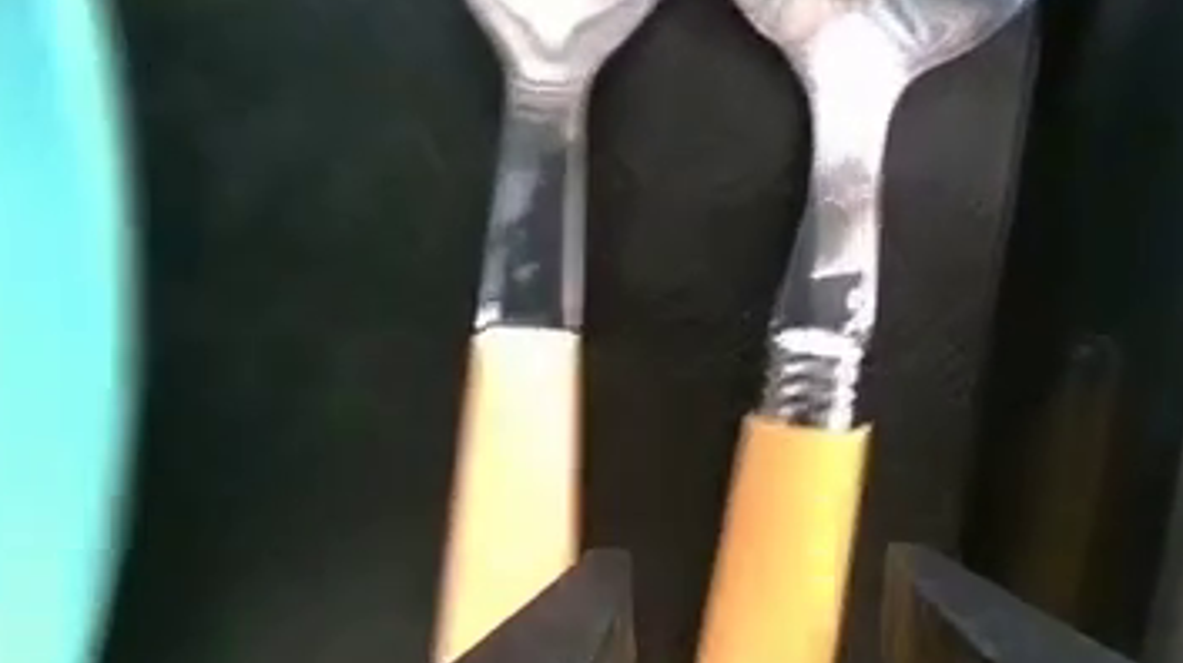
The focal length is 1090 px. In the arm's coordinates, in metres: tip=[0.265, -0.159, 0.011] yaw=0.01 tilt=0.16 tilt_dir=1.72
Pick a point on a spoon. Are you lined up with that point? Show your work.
Spoon: pixel (866, 1)
Spot straight below the gripper: (763, 565)
Error right in the image ≈ 0.011 m
Error up in the image ≈ 0.058 m
Image right, in the arm's axes = (cos(yaw), sin(yaw)) = (cos(0.01), sin(0.01)) = (1.000, 0.010)
Image up, in the arm's axes = (-sin(yaw), cos(yaw)) = (-0.010, 1.000)
Move = error right × image right + error up × image up = 0.011 × (1.000, 0.010) + 0.058 × (-0.010, 1.000) = (0.010, 0.058) m
New position = tip + move = (0.265, -0.159) + (0.010, 0.058) = (0.275, -0.101) m
Length of the move = √(0.010² + 0.058²) = 0.059 m
Lined up (within 0.02 m)? 0.059 ≥ 0.02, so no
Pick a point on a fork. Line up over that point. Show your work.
Fork: pixel (531, 202)
Spot straight below the gripper: (763, 565)
Error right in the image ≈ -0.025 m
Error up in the image ≈ 0.038 m
Image right, in the arm's axes = (cos(yaw), sin(yaw)) = (cos(0.01), sin(0.01)) = (1.000, 0.010)
Image up, in the arm's axes = (-sin(yaw), cos(yaw)) = (-0.010, 1.000)
Move = error right × image right + error up × image up = -0.025 × (1.000, 0.010) + 0.038 × (-0.010, 1.000) = (-0.025, 0.038) m
New position = tip + move = (0.265, -0.159) + (-0.025, 0.038) = (0.240, -0.121) m
Length of the move = √((-0.025)² + 0.038²) = 0.045 m
Lined up before moving (within 0.02 m)? 0.045 ≥ 0.02, so no
